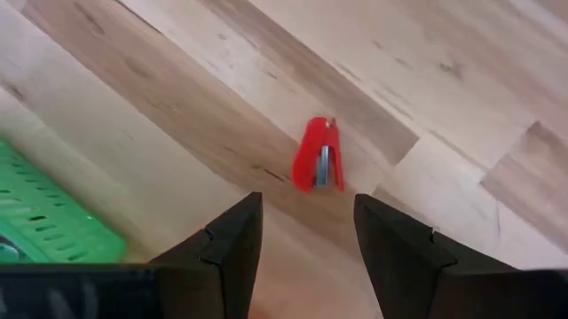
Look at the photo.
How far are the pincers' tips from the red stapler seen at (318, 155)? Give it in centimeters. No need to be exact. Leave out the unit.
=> 4
